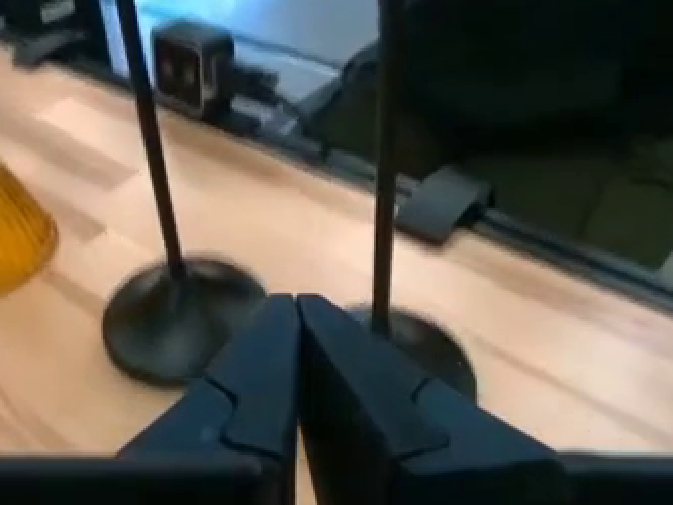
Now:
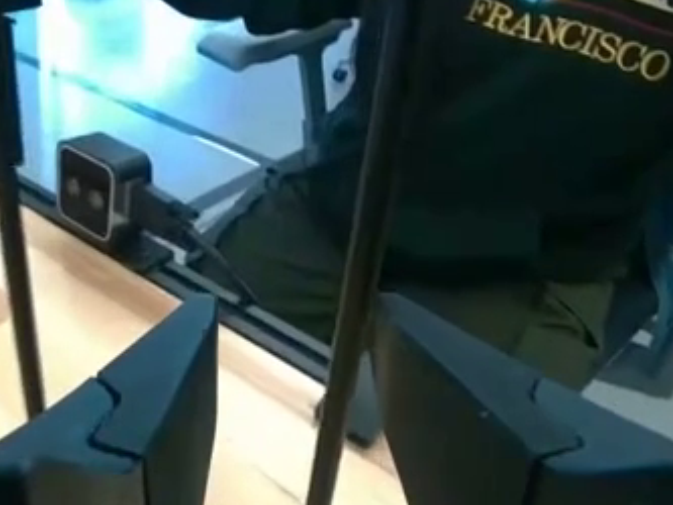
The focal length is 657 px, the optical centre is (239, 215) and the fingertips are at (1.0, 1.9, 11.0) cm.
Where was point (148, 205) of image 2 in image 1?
[232, 76]
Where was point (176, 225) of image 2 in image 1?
[258, 90]
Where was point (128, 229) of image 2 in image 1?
[218, 102]
